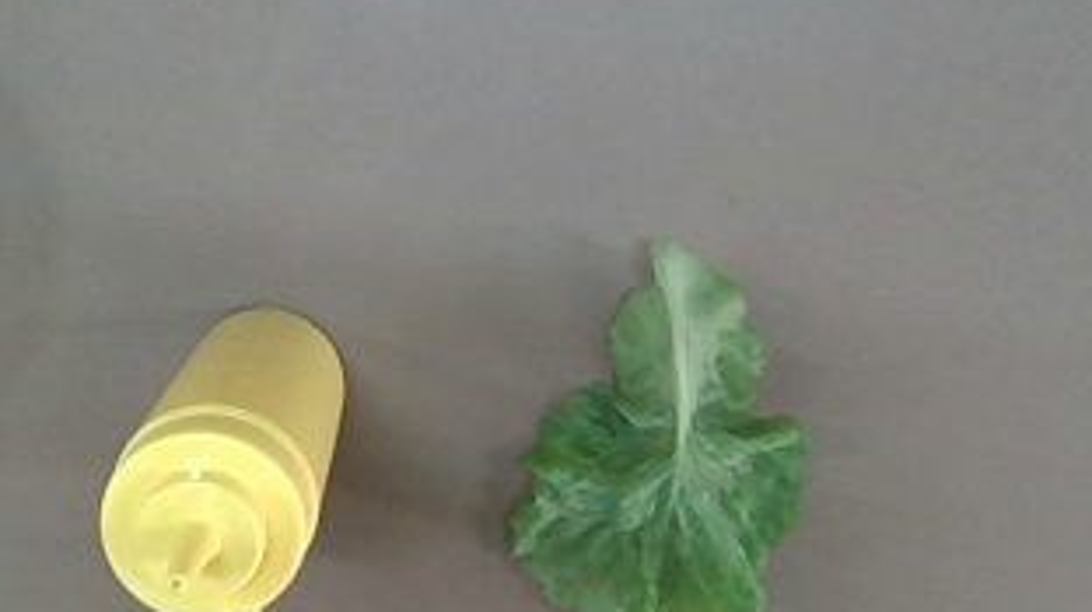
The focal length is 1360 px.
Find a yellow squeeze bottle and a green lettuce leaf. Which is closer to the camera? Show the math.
Yellow squeeze bottle: pixel (211, 501), depth ≈ 39.1 cm
Green lettuce leaf: pixel (663, 501), depth ≈ 55.1 cm
Depths: 39.1 < 55.1
Closer: yellow squeeze bottle
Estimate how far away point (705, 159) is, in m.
0.54
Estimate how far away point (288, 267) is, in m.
0.55
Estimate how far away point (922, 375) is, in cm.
55.6
